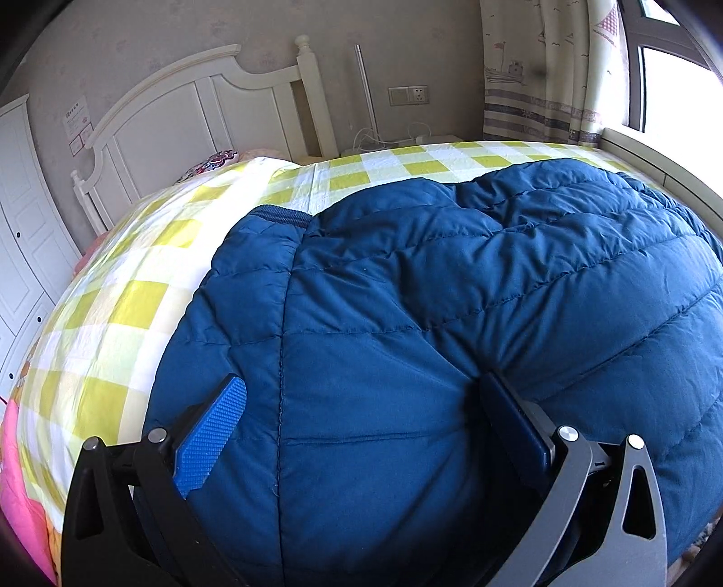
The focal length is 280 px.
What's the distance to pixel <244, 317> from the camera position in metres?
From the viewpoint of this photo, pixel <244, 317> is 0.135 m away.

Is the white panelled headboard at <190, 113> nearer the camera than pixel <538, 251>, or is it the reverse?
Weighing the white panelled headboard at <190, 113> against pixel <538, 251> for camera distance, the nearer is pixel <538, 251>.

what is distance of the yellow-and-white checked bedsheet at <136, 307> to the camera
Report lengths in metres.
The image puts the yellow-and-white checked bedsheet at <136, 307> at a depth of 0.195 m.

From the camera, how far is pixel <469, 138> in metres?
The z-distance from the camera to pixel <469, 138> is 1.054 m.

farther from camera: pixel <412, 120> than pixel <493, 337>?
yes

